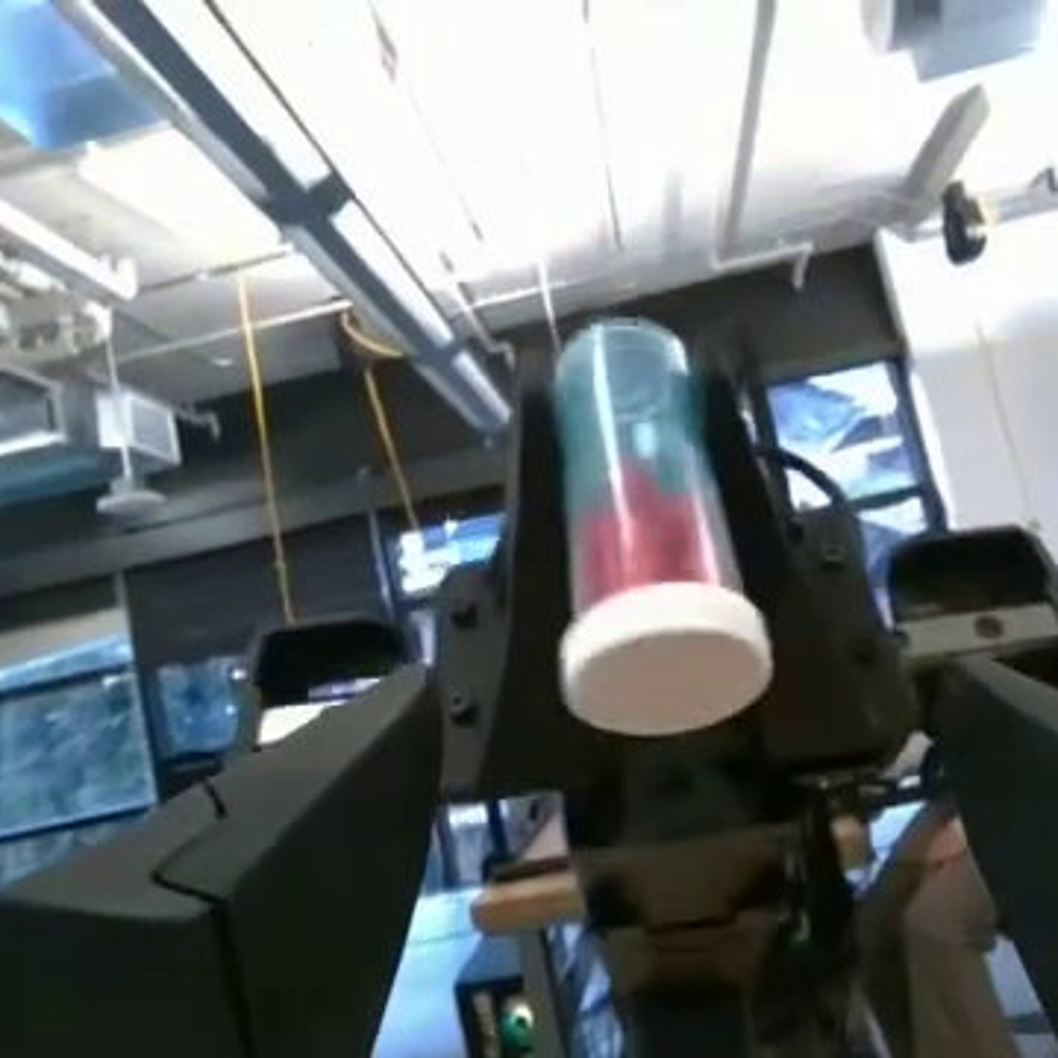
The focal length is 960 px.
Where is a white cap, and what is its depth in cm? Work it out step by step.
Position in the image: (665, 653)
Opposite edges: (559, 659), (771, 659)
Size in pixels = 771 - 559 = 212 px
True size ≈ 2.7 cm
Depth = focal length · true size / size in pixels = 960 · 2.7 / 212 = 12.2 cm
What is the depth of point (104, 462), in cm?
444.1
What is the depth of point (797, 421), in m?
4.795
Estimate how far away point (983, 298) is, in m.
4.630
